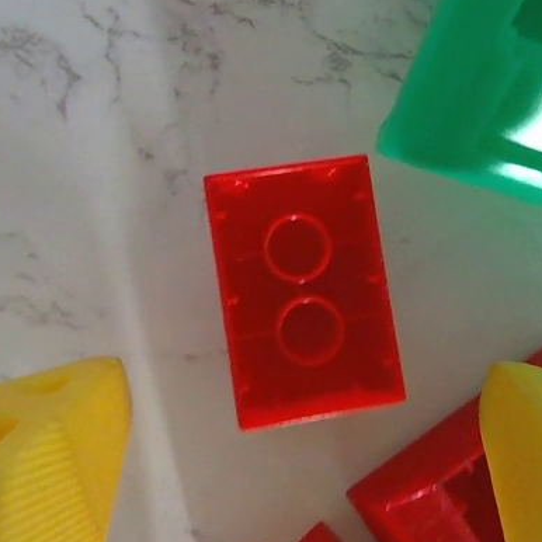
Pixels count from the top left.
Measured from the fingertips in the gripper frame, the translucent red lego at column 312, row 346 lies 0.001 m to the right, 0.001 m up and 0.010 m forward.
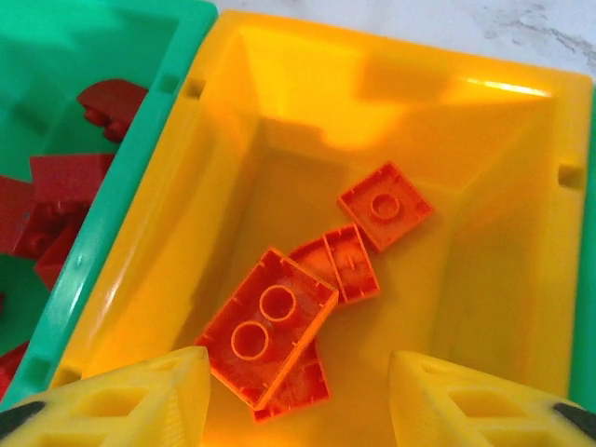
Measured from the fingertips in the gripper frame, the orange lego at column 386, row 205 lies 0.039 m to the right, 0.011 m up and 0.087 m forward.
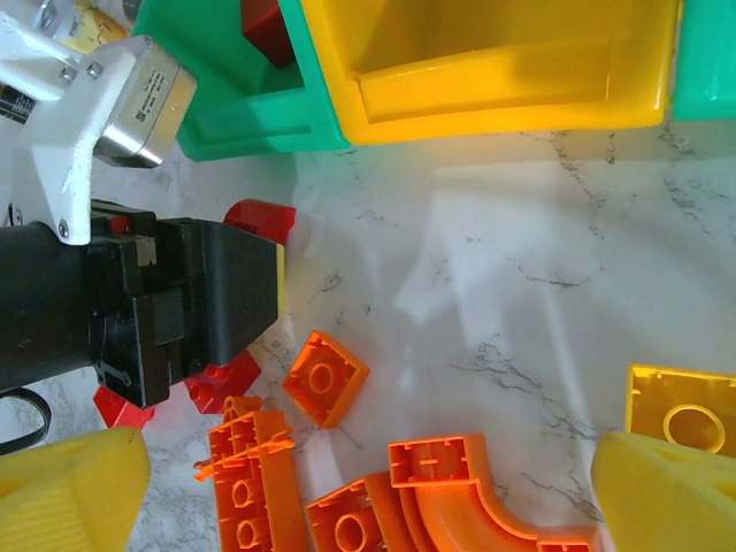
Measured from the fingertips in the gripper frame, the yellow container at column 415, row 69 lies 0.016 m to the right, 0.073 m up and 0.114 m forward.
